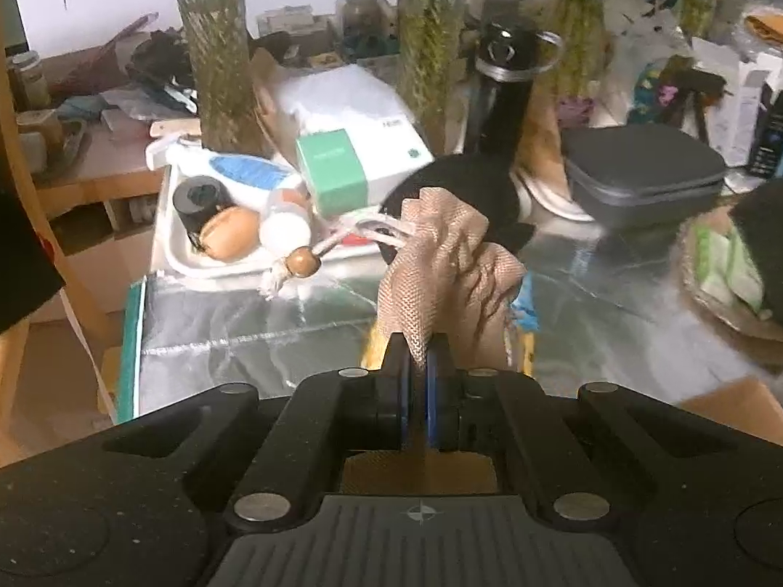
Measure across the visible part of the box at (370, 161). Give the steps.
True span ≈ 13.5 cm
Endpoints: (305, 180), (425, 146)
Apparent span = √((425 - 305)² + (180 - 146)²) = 125 px
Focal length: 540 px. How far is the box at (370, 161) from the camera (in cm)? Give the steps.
Depth = focal length × true span / apparent span = 540 × 13.5 / 125 = 58.3 cm
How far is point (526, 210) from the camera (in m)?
0.64
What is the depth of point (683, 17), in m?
0.76
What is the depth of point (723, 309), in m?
0.54
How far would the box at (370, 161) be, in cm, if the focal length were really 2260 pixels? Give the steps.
Depth = focal length × true span / apparent span = 2260 × 13.5 / 125 = 244.1 cm
